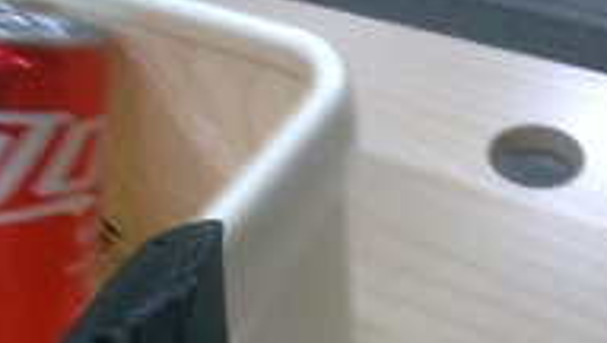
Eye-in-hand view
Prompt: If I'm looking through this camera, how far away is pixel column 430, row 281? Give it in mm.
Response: Roughly 307 mm from the viewpoint.

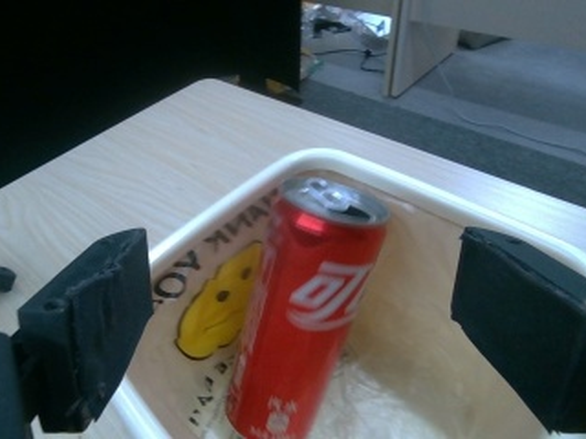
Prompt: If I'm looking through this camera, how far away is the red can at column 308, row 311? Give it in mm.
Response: Roughly 186 mm from the viewpoint.

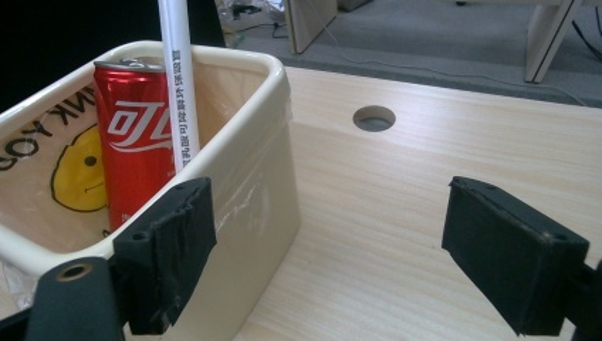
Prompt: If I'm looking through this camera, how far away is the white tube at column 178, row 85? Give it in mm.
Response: Roughly 204 mm from the viewpoint.

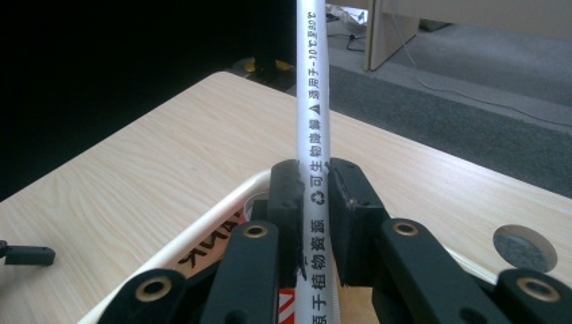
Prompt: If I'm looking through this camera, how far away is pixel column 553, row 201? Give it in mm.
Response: Roughly 302 mm from the viewpoint.

